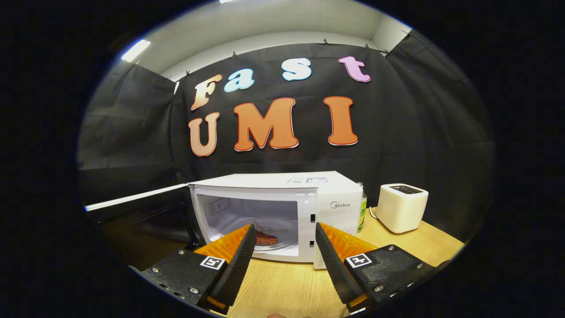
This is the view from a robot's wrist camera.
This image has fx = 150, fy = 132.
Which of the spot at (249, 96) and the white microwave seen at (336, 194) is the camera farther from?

I think the spot at (249, 96).

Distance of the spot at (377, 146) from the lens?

About 61.5 cm from the camera.

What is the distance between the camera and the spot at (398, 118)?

About 56.9 cm.

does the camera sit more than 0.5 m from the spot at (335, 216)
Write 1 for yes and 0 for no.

0

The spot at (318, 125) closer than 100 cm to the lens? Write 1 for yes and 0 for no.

1

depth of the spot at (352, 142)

Roughly 64.4 cm from the viewpoint.

